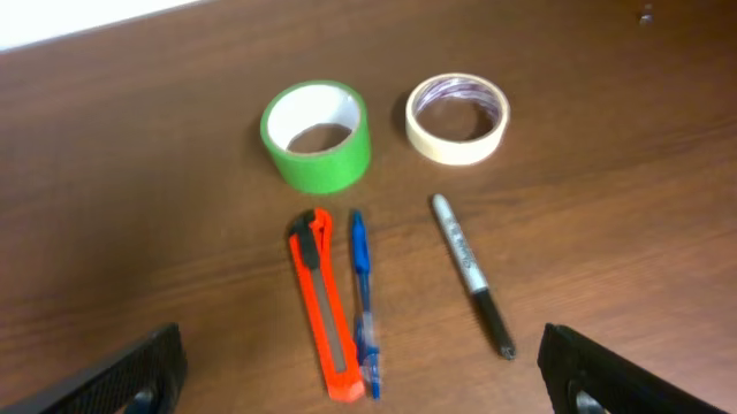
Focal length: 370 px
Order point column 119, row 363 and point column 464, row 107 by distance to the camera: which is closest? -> point column 119, row 363
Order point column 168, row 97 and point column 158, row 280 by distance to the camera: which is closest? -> point column 158, row 280
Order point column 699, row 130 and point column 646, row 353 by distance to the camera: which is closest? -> point column 646, row 353
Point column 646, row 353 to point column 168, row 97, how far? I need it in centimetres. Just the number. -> 49.8
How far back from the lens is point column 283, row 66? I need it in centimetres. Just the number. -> 42.6
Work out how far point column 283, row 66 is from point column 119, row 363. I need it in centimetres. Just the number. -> 40.6
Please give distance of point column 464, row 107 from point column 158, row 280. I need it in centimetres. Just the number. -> 31.9
